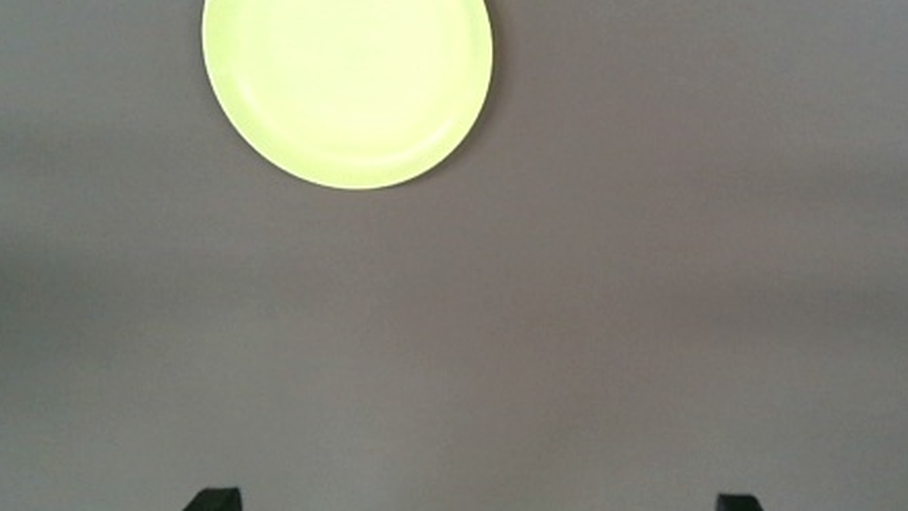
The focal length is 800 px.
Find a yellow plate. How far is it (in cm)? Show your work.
Position in the image: (344, 32)
Edge pixels: (203, 42), (491, 42)
Apparent size = 491 − 203 = 288 px
True size ≈ 18.6 cm
Depth = focal length × true size ÷ apparent size = 800 × 18.6 ÷ 288 = 51.7 cm
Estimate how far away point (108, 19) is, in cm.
52.3
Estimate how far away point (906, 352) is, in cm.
60.3
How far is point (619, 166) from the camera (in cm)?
55.6
